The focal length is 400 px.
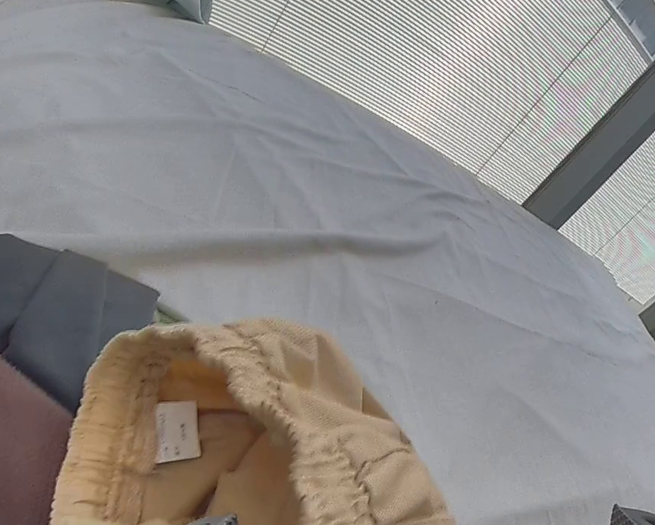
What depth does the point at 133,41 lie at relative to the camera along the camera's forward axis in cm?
60.9

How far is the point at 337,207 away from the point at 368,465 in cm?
43.2

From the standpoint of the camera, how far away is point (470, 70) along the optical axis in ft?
3.505

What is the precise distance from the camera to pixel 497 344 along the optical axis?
0.486 m

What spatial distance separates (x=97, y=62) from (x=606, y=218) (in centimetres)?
162.2

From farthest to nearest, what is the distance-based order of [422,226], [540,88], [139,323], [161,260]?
[540,88]
[422,226]
[161,260]
[139,323]

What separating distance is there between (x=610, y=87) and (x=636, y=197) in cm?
45.7

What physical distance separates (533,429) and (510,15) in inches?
43.17

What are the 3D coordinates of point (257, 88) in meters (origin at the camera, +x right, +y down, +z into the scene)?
(-0.135, -0.318, 0.722)

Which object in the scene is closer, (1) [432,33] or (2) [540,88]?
(1) [432,33]

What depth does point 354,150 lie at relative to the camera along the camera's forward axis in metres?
0.736

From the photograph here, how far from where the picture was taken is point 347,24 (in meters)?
0.971

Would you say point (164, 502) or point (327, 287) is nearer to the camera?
point (164, 502)

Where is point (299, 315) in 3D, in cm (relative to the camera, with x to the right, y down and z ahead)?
(-2.5, 4.6, 35.2)

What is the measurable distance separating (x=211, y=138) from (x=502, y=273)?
52.4 centimetres

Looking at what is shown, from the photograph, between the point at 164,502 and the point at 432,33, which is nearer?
the point at 164,502

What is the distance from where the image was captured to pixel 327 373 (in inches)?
8.32

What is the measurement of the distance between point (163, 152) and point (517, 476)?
1.634 feet

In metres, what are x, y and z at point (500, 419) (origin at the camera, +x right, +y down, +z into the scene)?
(0.182, 0.167, 0.377)

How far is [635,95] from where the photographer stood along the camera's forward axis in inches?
42.67

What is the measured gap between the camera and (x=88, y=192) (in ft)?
1.080

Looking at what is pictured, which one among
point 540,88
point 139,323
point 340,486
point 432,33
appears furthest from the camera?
point 540,88

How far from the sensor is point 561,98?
44.23 inches
